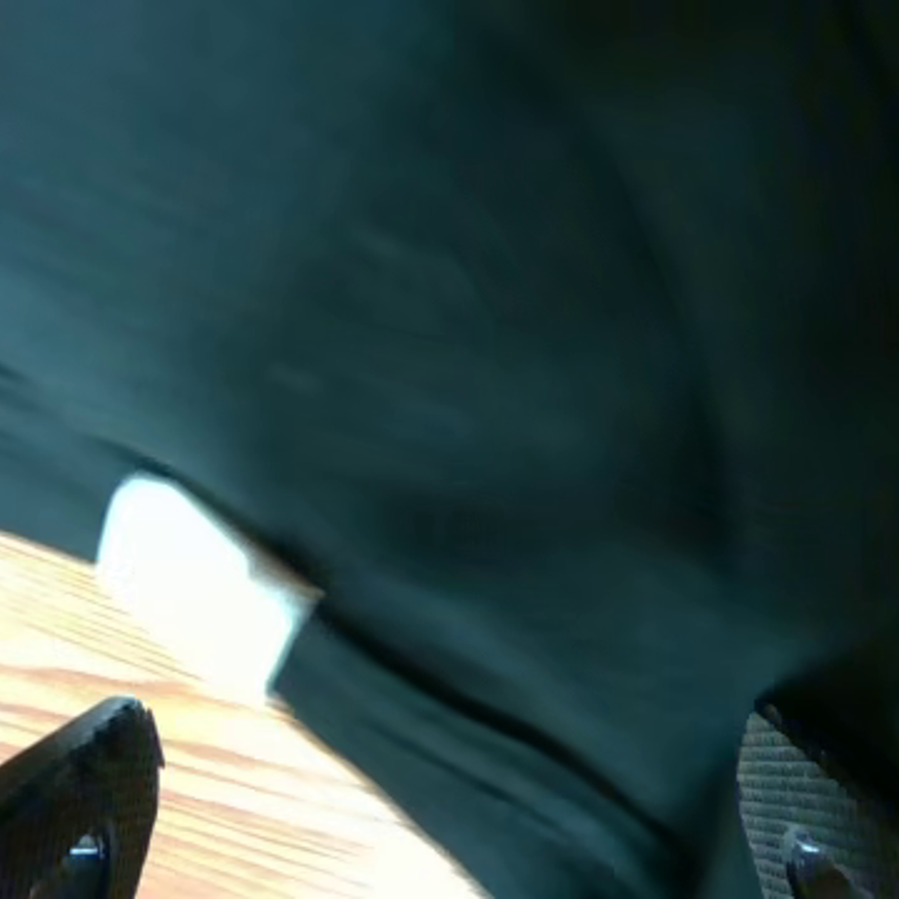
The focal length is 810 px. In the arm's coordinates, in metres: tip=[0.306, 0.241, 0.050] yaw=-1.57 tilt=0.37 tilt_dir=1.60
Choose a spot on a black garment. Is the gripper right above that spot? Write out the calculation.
Black garment: pixel (680, 323)
Where the gripper would land: (551, 541)
Gap right in the image ≈ 0.016 m
Gap up in the image ≈ 0.039 m
Image right, in the arm's axes = (cos(yaw), sin(yaw)) = (cos(-1.57), sin(-1.57)) = (0.001, -1.000)
Image up, in the arm's axes = (-sin(yaw), cos(yaw)) = (1.000, 0.001)
Move = gap right × image right + gap up × image up = 0.016 × (0.001, -1.000) + 0.039 × (1.000, 0.001) = (0.039, -0.016) m
New position = tip + move = (0.306, 0.241) + (0.039, -0.016) = (0.345, 0.225) m
Length of the move = √(0.039² + (-0.016)²) = 0.042 m
Lined up (within 0.02 m)? 0.042 ≥ 0.02, so no
